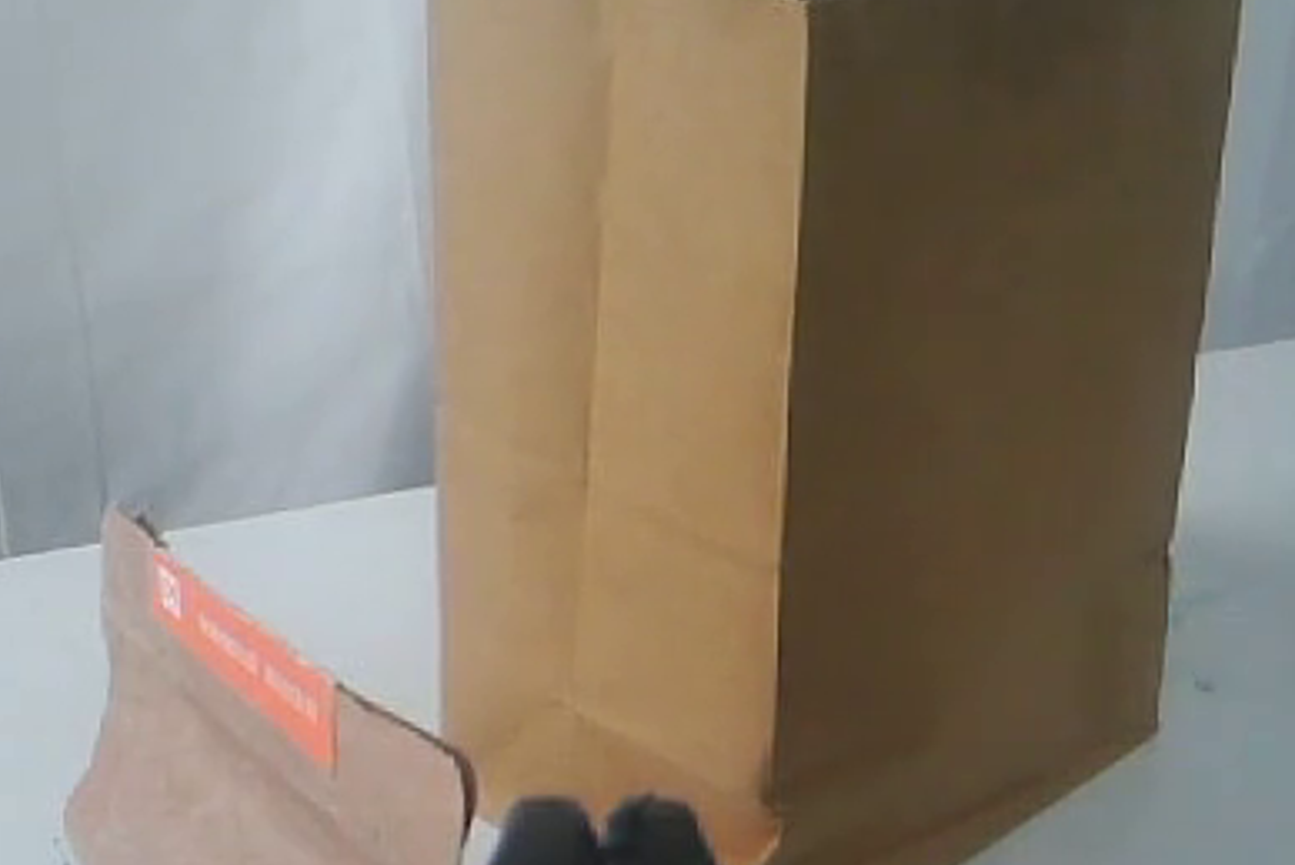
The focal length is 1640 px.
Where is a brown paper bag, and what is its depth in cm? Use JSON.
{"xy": [822, 285], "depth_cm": 35.5}
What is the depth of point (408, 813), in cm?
23.8
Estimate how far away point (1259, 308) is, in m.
1.057
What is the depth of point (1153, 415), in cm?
48.9
